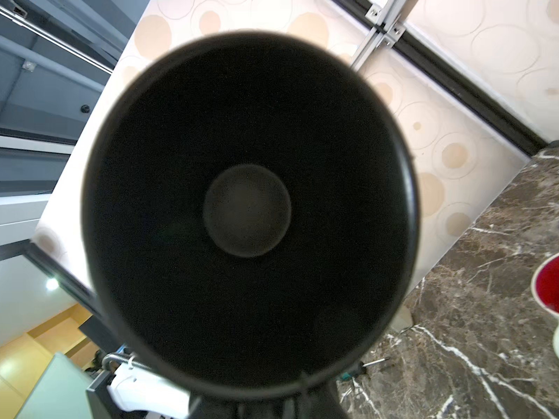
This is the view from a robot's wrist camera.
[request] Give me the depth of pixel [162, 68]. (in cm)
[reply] approx. 5.9cm
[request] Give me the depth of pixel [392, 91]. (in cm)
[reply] approx. 57.9cm
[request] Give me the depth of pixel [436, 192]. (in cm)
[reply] approx. 60.1cm
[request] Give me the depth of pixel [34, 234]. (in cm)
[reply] approx. 69.4cm
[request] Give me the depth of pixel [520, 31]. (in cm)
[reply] approx. 39.7cm
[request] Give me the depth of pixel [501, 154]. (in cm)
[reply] approx. 57.9cm
